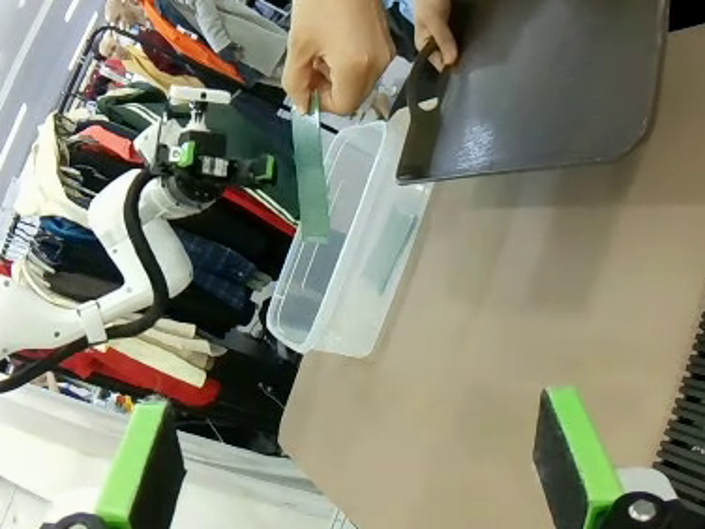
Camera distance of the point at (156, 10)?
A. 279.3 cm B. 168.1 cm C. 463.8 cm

A

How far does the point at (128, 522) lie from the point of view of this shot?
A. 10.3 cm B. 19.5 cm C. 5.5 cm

A

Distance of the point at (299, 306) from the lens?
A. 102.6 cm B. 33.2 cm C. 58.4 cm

A

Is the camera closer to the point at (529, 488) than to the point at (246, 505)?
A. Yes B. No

A

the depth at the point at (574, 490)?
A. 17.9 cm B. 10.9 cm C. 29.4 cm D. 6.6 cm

B

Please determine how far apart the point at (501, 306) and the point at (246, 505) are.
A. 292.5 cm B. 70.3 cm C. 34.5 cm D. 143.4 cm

D

